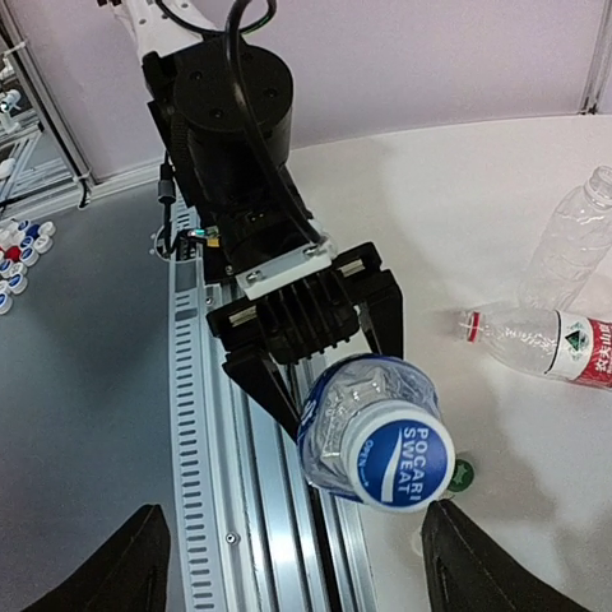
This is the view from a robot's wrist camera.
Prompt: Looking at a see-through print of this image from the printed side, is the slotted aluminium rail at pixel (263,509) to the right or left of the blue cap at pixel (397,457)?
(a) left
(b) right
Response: (a) left

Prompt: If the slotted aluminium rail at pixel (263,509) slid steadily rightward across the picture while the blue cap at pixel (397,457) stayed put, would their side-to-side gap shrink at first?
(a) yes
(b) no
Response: (a) yes

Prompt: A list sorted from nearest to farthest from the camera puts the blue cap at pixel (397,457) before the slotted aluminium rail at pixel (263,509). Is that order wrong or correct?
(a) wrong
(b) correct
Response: (b) correct

